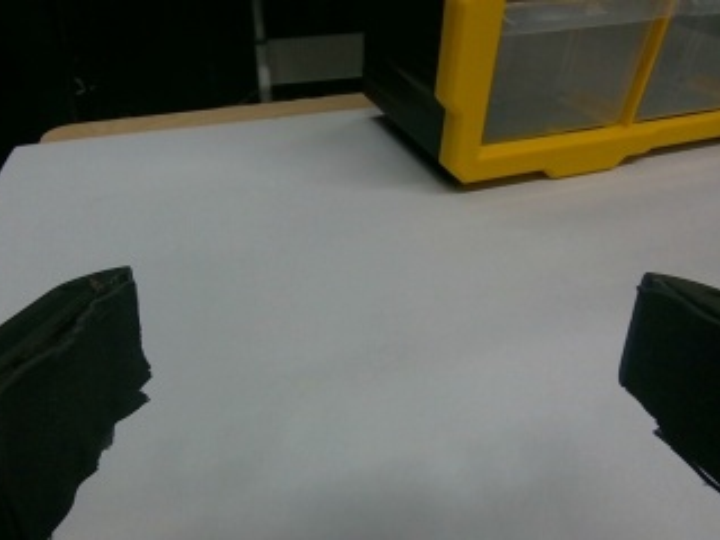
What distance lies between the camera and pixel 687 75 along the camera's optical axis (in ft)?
1.10

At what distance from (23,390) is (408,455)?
0.430 ft

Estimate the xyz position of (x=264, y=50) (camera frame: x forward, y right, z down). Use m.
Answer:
(1.335, -0.265, -0.606)

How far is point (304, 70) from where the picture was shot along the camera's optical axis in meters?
1.43

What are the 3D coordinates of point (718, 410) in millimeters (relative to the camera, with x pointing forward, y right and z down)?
(73, 52, 20)

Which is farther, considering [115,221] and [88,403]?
[115,221]

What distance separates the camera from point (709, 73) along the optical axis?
13.39 inches

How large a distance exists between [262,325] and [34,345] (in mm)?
151

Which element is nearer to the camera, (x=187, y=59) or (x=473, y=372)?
(x=473, y=372)

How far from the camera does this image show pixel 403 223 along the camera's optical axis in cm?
28.1

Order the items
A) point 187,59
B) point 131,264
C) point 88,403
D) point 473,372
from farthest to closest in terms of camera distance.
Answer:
1. point 187,59
2. point 131,264
3. point 473,372
4. point 88,403

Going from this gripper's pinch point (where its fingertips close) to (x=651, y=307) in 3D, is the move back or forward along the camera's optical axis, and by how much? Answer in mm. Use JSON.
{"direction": "back", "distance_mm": 29}

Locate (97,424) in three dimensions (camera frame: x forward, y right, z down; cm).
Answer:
(7.2, -4.0, 2.3)

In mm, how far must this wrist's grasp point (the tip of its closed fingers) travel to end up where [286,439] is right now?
80

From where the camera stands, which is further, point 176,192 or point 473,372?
point 176,192

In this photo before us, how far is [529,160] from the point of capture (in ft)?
1.02

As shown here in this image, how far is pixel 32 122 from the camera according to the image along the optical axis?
105.0 cm

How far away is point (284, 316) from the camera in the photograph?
0.712ft

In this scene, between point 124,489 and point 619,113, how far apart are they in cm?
35.1

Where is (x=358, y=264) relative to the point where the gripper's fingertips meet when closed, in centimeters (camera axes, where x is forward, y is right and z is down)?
(13.5, -0.5, -1.0)

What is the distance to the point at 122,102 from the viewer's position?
1198 mm

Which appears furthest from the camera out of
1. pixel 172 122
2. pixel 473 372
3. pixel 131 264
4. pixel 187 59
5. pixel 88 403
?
pixel 187 59

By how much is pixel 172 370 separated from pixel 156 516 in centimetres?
5.9

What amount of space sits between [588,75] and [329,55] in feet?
4.12

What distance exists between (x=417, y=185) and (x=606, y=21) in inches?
5.33

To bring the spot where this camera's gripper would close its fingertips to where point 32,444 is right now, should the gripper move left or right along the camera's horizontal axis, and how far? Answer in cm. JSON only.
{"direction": "left", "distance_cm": 4.4}

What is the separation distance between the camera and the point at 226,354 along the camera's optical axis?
0.20 metres
